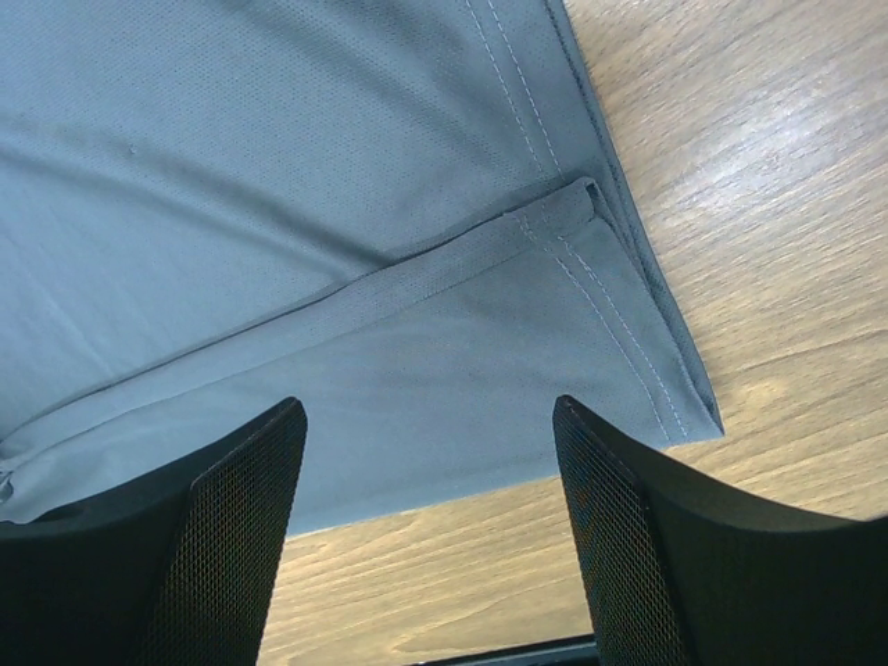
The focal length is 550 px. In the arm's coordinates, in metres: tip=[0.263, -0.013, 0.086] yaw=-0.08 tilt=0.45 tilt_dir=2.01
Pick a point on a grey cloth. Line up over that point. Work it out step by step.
Grey cloth: pixel (358, 208)
Spot straight below the gripper: (474, 302)
Offset right in the image ≈ -0.044 m
Offset up in the image ≈ 0.035 m
Image right, in the arm's axes = (cos(yaw), sin(yaw)) = (cos(-0.08), sin(-0.08)) = (0.997, -0.080)
Image up, in the arm's axes = (-sin(yaw), cos(yaw)) = (0.080, 0.997)
Move = offset right * image right + offset up * image up = -0.044 * (0.997, -0.080) + 0.035 * (0.080, 0.997) = (-0.041, 0.038) m
New position = tip + move = (0.263, -0.013) + (-0.041, 0.038) = (0.222, 0.025) m
Length of the move = sqrt((-0.041)^2 + 0.038^2) = 0.056 m
Lined up to begin with (within 0.02 m)? 0.056 >= 0.02, so no
